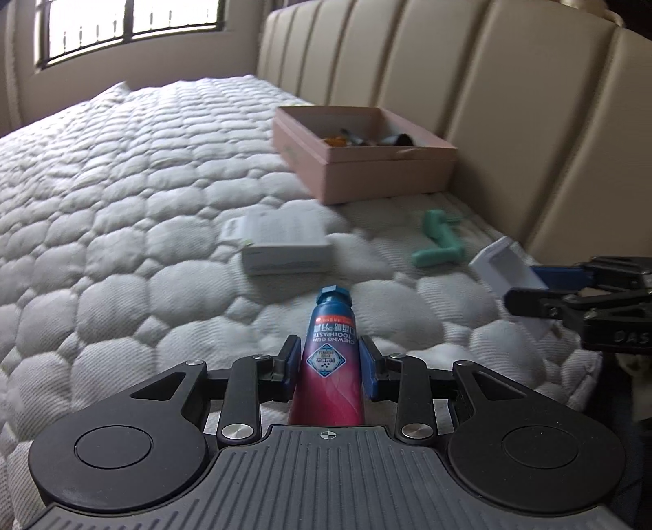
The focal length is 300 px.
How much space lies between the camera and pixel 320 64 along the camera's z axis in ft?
2.125

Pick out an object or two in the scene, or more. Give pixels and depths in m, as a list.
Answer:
- mattress (122, 203): 0.291 m
- white carton (285, 244): 0.221 m
- open pink cardboard box (366, 162): 0.314 m
- charger (505, 270): 0.185 m

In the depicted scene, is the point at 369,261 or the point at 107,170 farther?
the point at 107,170

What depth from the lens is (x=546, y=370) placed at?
0.644 ft

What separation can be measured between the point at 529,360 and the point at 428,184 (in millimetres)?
259

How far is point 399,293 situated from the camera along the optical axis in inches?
9.15

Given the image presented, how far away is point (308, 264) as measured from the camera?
23.0 centimetres

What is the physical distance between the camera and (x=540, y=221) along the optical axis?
11.53 inches

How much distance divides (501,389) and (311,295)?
0.523ft

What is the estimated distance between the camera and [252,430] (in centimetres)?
6.2

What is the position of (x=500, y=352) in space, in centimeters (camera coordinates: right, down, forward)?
(13.4, 6.4, 20.2)

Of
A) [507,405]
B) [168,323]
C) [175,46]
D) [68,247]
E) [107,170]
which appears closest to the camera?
[507,405]

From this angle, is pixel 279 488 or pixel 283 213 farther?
pixel 283 213

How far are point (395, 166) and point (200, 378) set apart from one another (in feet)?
1.039

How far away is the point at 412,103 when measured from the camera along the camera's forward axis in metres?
0.433

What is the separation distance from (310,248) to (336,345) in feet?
0.350

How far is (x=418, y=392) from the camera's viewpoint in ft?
0.254

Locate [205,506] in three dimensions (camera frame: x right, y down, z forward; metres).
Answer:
(-0.021, 0.042, 0.038)
